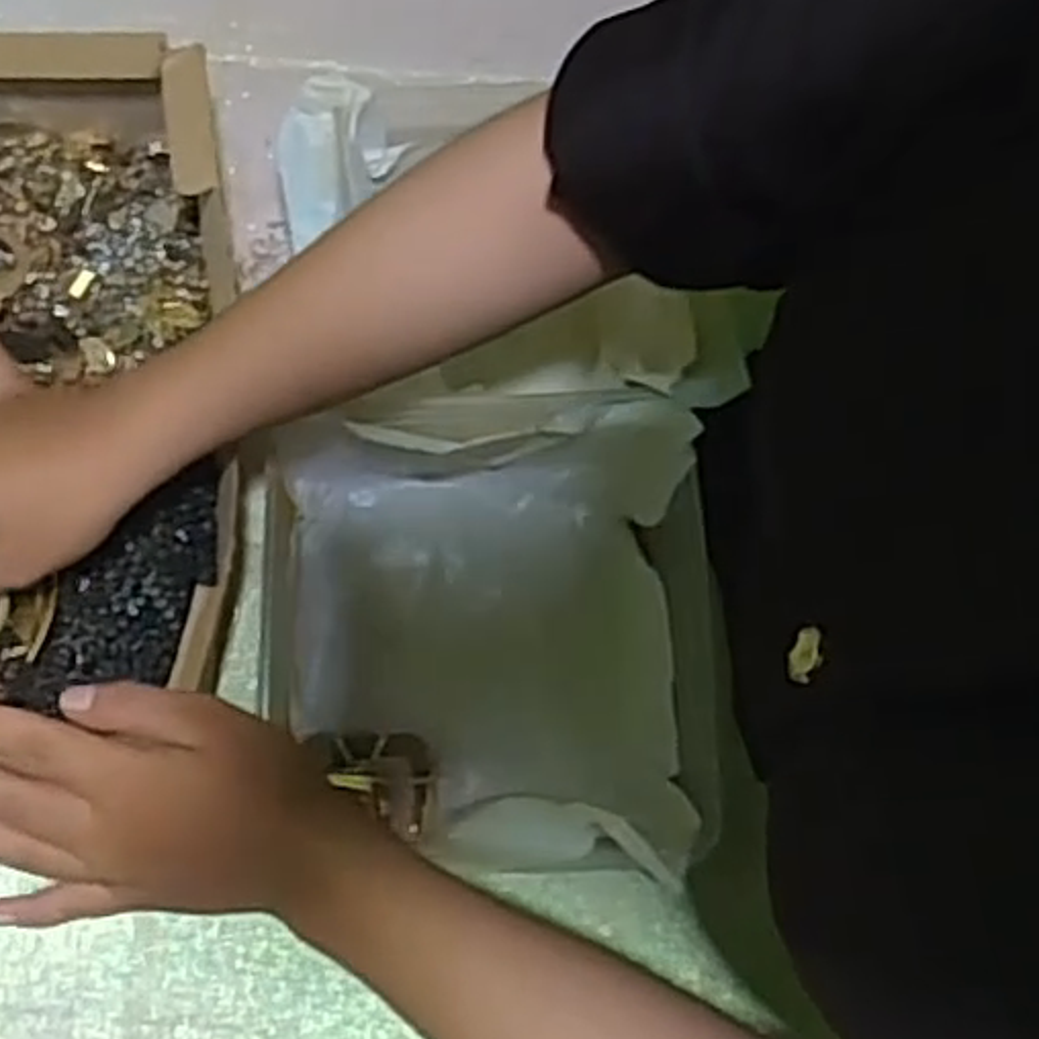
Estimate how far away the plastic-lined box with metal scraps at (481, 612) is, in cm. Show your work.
Edge pixels: (660, 402), (663, 885)
True size ≈ 21.8 cm
Size in pixels = sqrt((663 - 660)^2 + (885 - 402)^2) = 483 px
Focal length ≈ 1250 px
Depth = focal length * true size / size in pixels = 1250 * 21.8 / 483 = 56.4 cm
